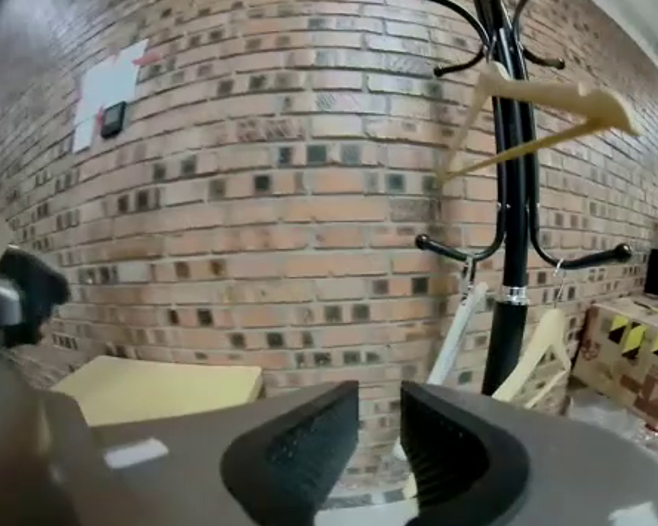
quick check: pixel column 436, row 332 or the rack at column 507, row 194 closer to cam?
the rack at column 507, row 194
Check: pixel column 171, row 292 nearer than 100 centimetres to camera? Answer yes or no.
yes
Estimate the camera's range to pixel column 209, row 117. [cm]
46.4 centimetres
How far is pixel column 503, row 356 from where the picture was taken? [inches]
9.5 inches
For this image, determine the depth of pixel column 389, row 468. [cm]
59.9 centimetres
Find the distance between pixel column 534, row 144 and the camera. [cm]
11.8 centimetres
